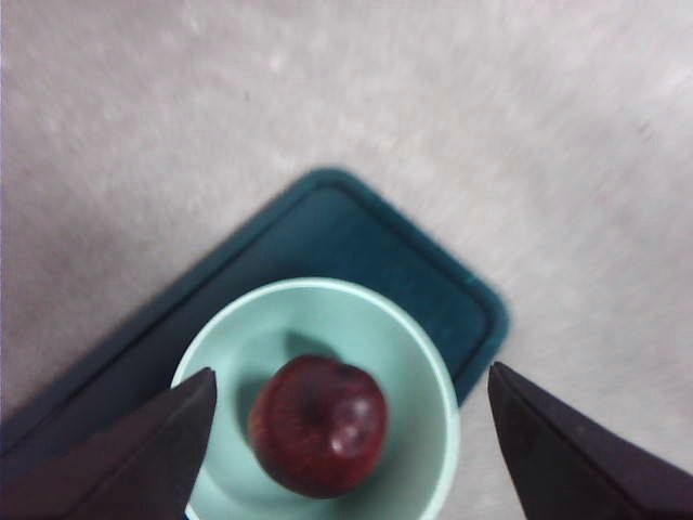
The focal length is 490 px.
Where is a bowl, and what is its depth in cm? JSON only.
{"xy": [422, 434], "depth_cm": 22.9}
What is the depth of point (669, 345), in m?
0.331
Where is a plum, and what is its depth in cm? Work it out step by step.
Position in the image: (316, 426)
Edges: (254, 405), (381, 447)
Size in the image = sqrt((381 - 254)^2 + (447 - 405)^2) = 134 px
Actual size: about 6.0 cm
Depth = focal length * actual size / size in the image = 490 * 6.0 / 134 = 21.9 cm
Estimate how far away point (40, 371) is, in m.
0.246
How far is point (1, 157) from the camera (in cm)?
29.1
